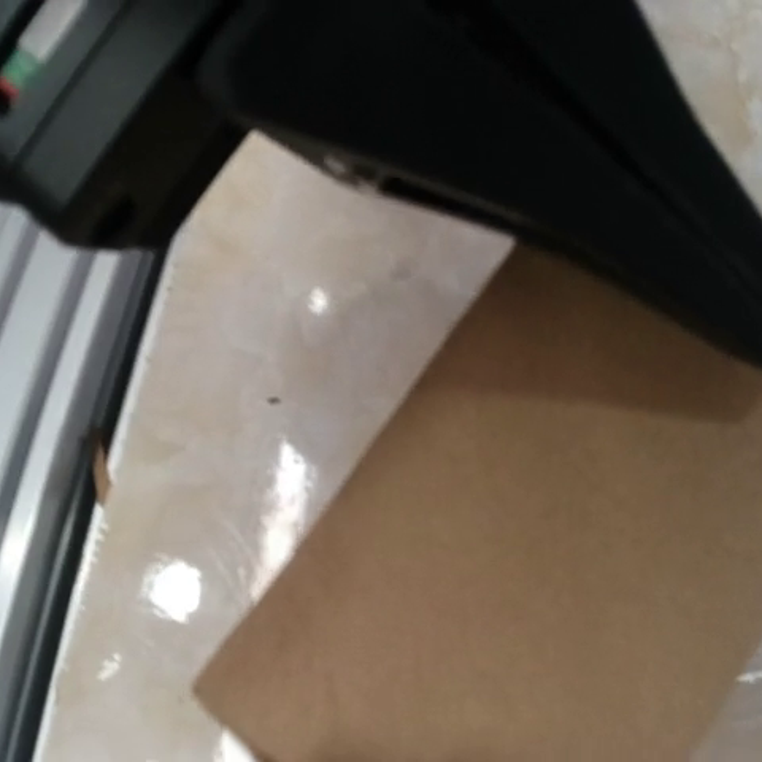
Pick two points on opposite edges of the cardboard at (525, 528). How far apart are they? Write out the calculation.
Actual span ≈ 5.8 cm
Edges: (387, 426), (732, 681)
Span in pixels = √((732 − 387)² + (681 − 426)²) = 429 px
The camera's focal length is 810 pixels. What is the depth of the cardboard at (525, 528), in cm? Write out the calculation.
Distance = focal length × actual span / span in pixels = 810 × 5.8 / 429 = 11.0 cm
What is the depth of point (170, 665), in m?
0.215
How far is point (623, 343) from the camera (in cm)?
11.3
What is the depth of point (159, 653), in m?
0.218
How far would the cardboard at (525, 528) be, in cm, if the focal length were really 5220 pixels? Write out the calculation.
Distance = focal length × actual span / span in pixels = 5220 × 5.8 / 429 = 70.6 cm
